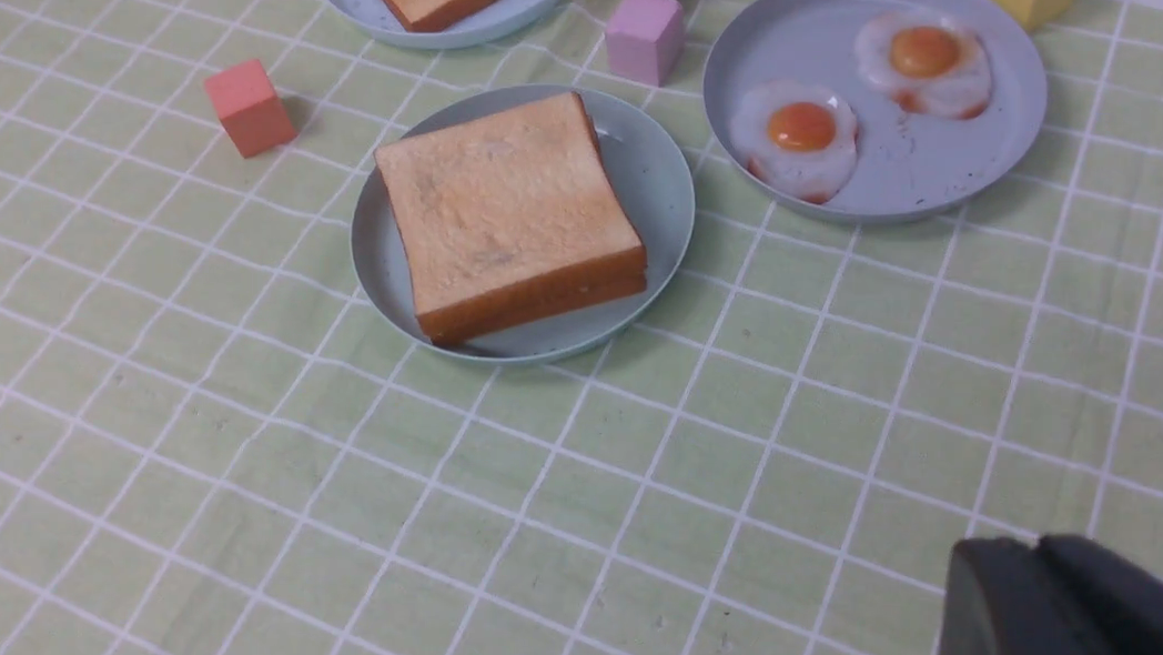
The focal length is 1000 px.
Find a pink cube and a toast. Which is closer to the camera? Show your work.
Pink cube: pixel (646, 23), depth ≈ 58.3 cm
Toast: pixel (523, 245), depth ≈ 50.5 cm
Depths: 50.5 < 58.3
Answer: toast
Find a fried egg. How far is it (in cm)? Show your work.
Location: (794, 132)
Edges: (734, 117), (857, 158)
Size in pixels = √((857 − 734)² + (158 − 117)²) = 130 px
Physical size ≈ 7.4 cm
Depth = focal length × physical size ÷ size in pixels = 1000 × 7.4 ÷ 130 = 56.9 cm
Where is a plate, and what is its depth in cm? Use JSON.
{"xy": [646, 165], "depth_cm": 57.0}
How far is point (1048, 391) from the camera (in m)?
0.475
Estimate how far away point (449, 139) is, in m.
0.548
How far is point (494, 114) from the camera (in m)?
0.552
